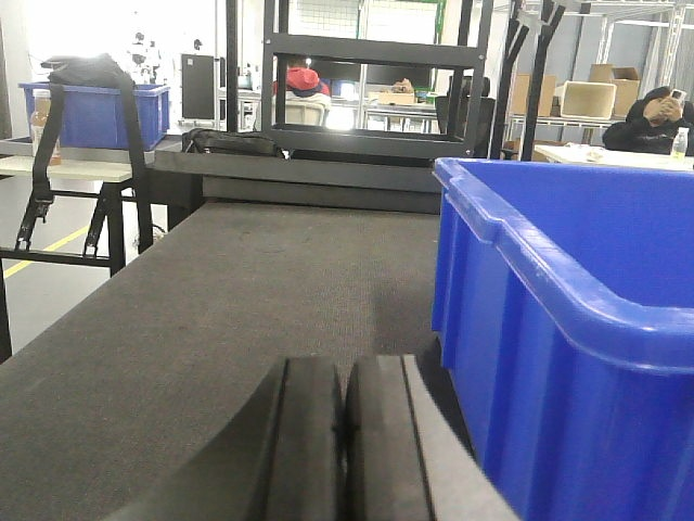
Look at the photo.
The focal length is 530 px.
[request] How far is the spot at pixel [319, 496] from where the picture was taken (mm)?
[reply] 68
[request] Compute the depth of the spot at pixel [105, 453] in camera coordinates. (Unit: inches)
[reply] 13.8
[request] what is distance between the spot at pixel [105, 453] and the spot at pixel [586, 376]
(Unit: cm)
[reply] 29.7
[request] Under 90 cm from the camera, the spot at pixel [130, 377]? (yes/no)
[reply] Yes
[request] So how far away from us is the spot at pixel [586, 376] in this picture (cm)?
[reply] 20.9
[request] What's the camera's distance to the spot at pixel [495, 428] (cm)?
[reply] 29.9
